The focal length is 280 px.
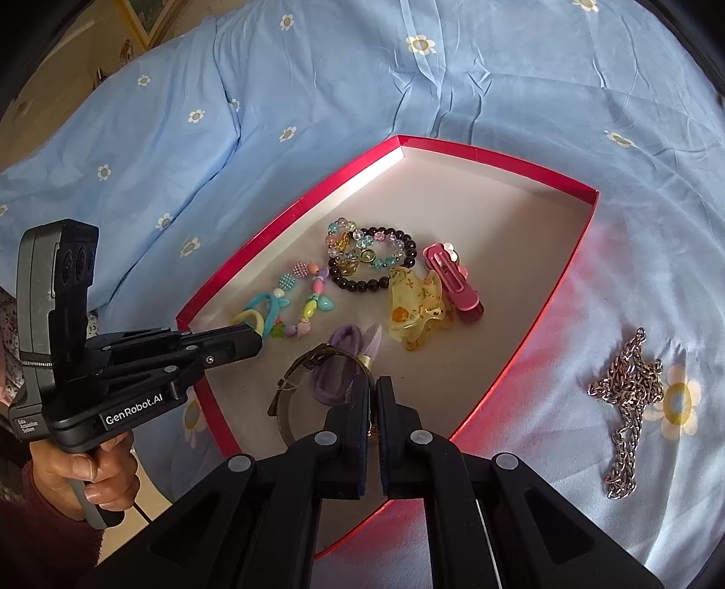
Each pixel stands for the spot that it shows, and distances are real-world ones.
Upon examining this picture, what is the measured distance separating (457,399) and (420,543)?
0.073 m

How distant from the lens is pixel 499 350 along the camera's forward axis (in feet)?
0.436

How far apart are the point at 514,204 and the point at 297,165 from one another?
12.92 inches

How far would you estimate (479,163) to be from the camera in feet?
0.690

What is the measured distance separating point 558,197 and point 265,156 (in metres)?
0.522

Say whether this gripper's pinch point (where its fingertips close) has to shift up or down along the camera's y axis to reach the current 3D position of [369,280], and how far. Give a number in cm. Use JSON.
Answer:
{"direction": "up", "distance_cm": 5.6}

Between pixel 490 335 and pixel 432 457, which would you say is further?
pixel 490 335

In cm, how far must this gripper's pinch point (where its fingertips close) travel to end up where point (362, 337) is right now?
3.6

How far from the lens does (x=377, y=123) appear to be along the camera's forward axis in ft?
1.237

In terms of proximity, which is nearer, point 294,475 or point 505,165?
point 294,475

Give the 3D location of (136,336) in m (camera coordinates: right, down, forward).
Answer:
(-0.167, 0.018, 0.148)

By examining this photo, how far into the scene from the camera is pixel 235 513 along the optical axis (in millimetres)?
47

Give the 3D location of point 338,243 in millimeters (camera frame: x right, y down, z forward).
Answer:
(-23, -52, 210)

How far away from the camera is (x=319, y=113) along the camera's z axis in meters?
0.443

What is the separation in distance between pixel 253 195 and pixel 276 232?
210mm

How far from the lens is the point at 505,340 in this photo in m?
0.135

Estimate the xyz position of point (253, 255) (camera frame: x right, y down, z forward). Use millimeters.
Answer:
(-100, -48, 225)

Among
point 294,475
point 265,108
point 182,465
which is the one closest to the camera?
point 294,475

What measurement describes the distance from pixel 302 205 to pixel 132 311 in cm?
39.5

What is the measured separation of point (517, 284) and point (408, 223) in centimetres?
9.9

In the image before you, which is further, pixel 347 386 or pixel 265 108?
pixel 265 108

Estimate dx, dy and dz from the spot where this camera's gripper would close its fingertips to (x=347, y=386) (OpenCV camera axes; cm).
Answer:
(-1.2, 0.2, 0.8)

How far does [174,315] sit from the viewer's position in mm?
292

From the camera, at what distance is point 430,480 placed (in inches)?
2.45

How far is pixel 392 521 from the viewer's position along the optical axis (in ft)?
0.327

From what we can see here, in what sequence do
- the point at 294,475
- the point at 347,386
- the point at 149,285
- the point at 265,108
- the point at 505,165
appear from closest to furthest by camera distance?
the point at 294,475 < the point at 347,386 < the point at 505,165 < the point at 149,285 < the point at 265,108

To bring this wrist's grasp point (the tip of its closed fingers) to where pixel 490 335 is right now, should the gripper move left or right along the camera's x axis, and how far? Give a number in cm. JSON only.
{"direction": "right", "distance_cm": 6.5}
